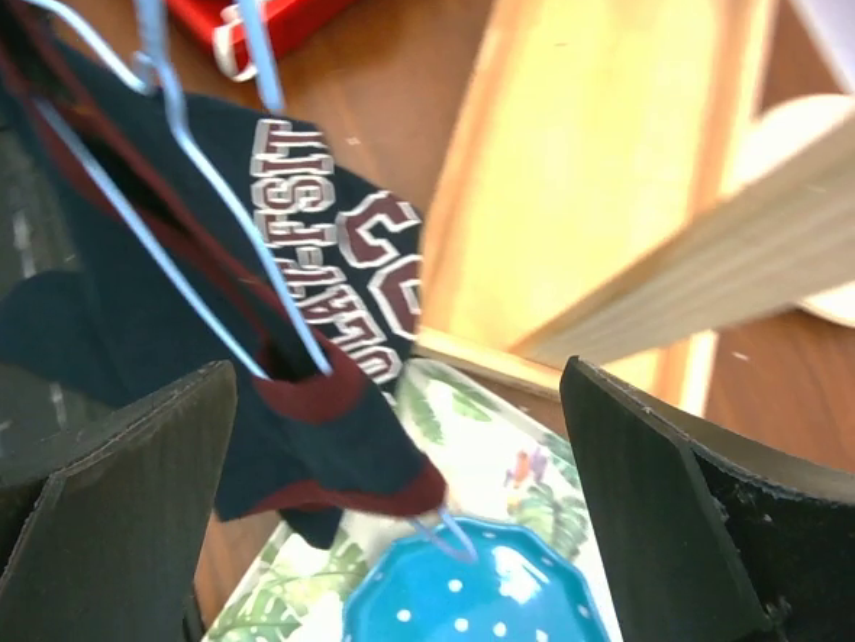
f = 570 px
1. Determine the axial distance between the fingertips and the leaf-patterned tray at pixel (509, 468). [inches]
around 4 inches
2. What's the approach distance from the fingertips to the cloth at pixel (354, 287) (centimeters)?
around 18 centimeters
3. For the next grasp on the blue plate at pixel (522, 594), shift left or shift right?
right
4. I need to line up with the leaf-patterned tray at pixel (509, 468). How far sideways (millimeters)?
right: 85 millimeters
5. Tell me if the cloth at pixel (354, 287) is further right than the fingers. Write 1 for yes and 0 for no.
0
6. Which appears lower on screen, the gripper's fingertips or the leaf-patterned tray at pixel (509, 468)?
the leaf-patterned tray at pixel (509, 468)
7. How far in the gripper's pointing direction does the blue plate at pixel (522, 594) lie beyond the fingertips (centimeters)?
around 2 centimeters
